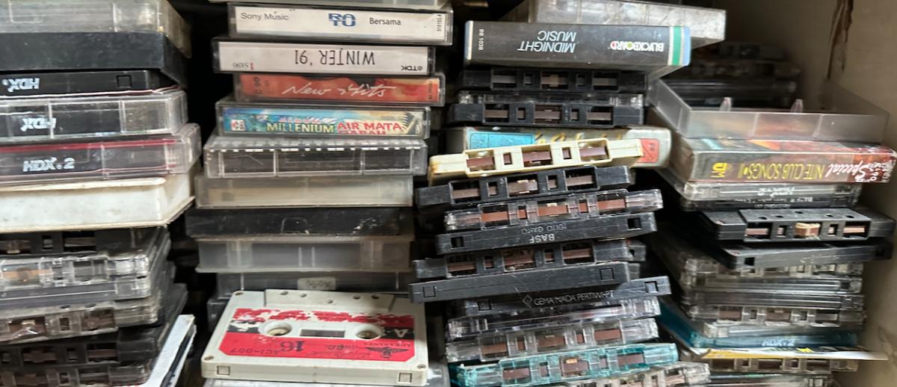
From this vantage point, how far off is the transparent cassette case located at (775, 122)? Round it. 16 inches.
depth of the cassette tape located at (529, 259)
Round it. 15 inches.
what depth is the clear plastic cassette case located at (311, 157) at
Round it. 15 inches.
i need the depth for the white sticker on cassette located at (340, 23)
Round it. 14 inches.
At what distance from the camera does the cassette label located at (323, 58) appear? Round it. 15 inches.
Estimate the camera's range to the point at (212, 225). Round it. 15 inches.
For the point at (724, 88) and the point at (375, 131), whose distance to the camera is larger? The point at (724, 88).
